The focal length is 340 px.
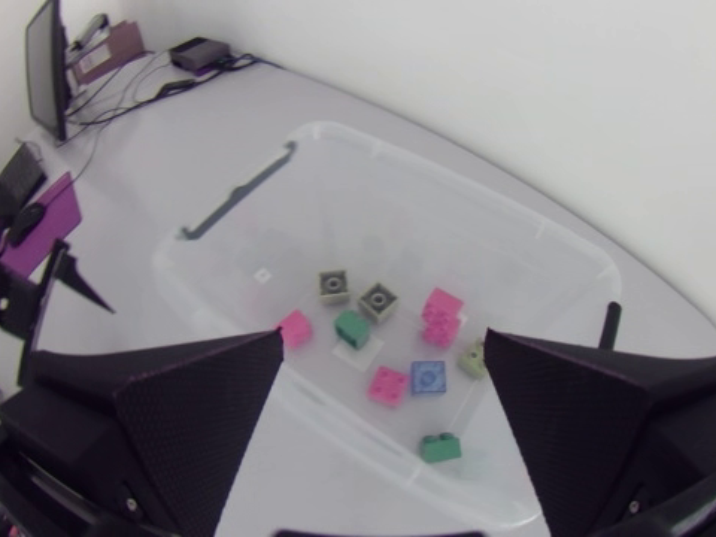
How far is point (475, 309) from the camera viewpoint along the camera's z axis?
31.1cm

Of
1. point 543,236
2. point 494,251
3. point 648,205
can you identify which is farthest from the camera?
point 648,205

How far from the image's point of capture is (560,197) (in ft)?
1.493

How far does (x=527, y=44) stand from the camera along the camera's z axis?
0.333 metres

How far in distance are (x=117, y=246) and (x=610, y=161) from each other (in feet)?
2.417

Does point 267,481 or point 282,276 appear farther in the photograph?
point 282,276

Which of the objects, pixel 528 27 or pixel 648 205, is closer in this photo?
pixel 528 27

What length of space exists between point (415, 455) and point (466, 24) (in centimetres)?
54.2

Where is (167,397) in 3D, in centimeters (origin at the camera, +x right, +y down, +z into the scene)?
(-3.5, 2.4, 5.3)

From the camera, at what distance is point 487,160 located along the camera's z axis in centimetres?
51.6

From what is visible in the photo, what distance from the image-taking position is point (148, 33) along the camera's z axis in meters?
1.260

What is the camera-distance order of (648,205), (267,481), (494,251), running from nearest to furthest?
(494,251) < (267,481) < (648,205)

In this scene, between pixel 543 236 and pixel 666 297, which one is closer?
pixel 543 236

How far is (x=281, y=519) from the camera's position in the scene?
25.2 cm

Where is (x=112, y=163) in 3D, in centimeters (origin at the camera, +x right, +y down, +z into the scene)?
(-52.6, -21.1, 55.6)

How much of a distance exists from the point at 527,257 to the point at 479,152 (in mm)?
345

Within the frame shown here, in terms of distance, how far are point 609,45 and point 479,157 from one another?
0.963 feet

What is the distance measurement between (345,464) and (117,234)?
471 mm

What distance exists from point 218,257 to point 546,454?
25.5 centimetres

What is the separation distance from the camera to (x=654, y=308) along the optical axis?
34.6 centimetres

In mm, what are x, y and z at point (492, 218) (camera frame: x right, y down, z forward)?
(98, -36, 232)

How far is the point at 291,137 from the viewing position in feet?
0.886

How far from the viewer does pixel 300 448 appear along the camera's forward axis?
11.52 inches
